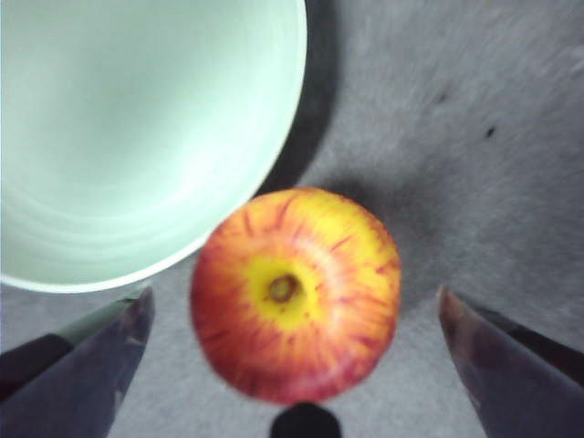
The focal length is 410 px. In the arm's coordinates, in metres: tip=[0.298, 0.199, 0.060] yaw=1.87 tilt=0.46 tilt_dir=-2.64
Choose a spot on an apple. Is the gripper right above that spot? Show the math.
Apple: at (294, 294)
Where the gripper would land: (298, 297)
Error right in the picture ≈ 0.000 m
Error up in the picture ≈ 0.002 m
Picture right, in the arm's axes = (cos(yaw), sin(yaw)) = (cos(1.87), sin(1.87)) = (-0.295, 0.956)
Picture up, in the arm's axes = (-sin(yaw), cos(yaw)) = (-0.956, -0.295)
Move = error right × picture right + error up × picture up = 0.000 × (-0.295, 0.956) + 0.002 × (-0.956, -0.295) = (-0.002, -0.001) m
Target = tip + move = (0.298, 0.199) + (-0.002, -0.001) = (0.296, 0.198) m
Length of the move = √((-0.002)² + (-0.001)²) = 0.002 m
Lined up (within 0.02 m)? 0.002 < 0.02, so yes
